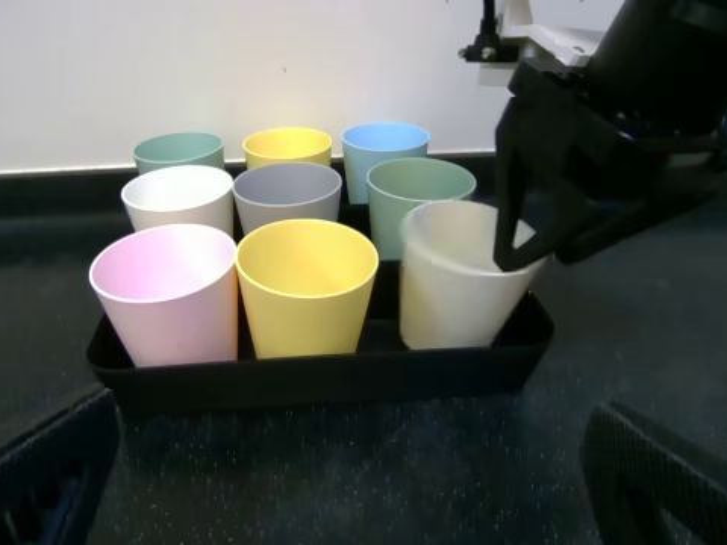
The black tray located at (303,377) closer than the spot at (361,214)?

yes

